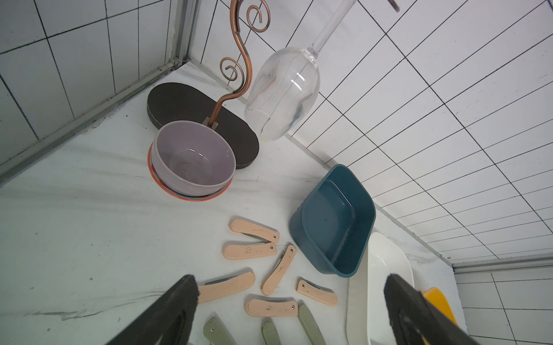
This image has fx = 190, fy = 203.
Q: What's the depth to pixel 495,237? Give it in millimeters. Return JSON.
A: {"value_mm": 631}
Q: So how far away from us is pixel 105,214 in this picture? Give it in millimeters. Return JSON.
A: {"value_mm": 259}
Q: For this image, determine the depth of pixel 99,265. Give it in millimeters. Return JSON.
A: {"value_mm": 237}
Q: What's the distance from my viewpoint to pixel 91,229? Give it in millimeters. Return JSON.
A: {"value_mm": 246}
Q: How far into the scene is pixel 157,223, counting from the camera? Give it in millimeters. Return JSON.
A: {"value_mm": 287}
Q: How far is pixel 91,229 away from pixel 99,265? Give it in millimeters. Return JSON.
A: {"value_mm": 43}
